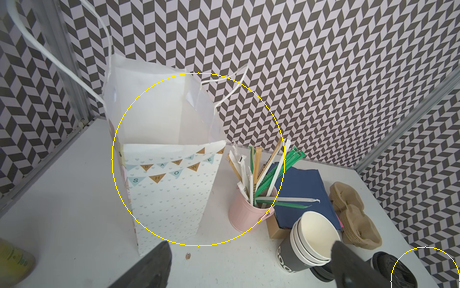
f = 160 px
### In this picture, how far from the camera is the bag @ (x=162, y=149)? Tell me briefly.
About 16.9 centimetres.

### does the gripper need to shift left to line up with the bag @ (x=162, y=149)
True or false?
true

